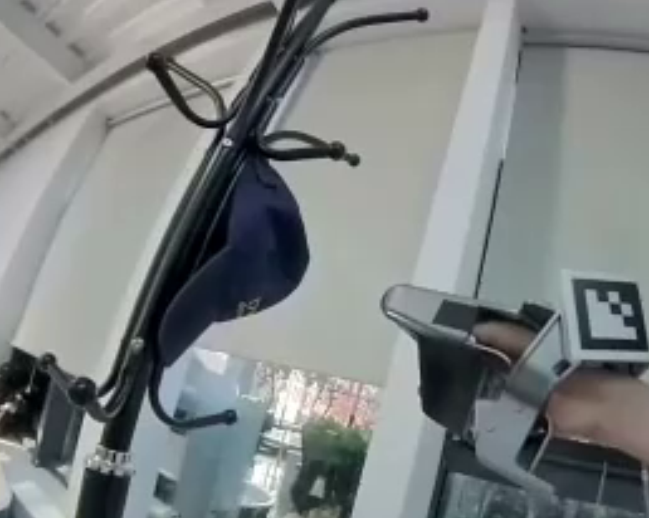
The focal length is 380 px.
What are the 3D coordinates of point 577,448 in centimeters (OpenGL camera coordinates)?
(56.8, -41.8, -66.0)

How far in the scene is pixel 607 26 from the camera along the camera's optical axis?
1.10 metres

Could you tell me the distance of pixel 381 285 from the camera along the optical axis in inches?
38.85

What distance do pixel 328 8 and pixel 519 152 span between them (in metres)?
0.74

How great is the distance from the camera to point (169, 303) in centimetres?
40.0

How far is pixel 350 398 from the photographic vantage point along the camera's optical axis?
1.11 metres

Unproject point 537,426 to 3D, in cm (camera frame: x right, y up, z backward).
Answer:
(13.9, -10.8, -20.7)

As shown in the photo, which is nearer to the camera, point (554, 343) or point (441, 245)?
point (554, 343)

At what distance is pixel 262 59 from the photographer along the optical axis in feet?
1.52

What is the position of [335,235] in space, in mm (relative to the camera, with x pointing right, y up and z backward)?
(32, 71, -1146)

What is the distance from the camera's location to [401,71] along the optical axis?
1422 mm

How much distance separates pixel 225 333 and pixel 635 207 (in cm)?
123.9

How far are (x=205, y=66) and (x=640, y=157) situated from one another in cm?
215.9

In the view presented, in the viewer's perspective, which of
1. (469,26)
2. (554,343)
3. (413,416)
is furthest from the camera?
(469,26)

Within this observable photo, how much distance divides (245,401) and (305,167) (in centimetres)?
88.5

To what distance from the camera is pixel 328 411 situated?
45.87 inches

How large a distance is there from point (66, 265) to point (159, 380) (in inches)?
88.34

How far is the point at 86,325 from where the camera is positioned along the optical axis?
5.791 ft

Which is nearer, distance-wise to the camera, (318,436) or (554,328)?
(554,328)

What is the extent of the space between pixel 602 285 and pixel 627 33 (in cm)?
152.5

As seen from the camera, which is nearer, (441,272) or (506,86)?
(441,272)

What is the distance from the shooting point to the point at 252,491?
48.84 inches

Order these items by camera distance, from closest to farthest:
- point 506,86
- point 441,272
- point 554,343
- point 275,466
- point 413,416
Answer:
point 554,343, point 413,416, point 441,272, point 506,86, point 275,466
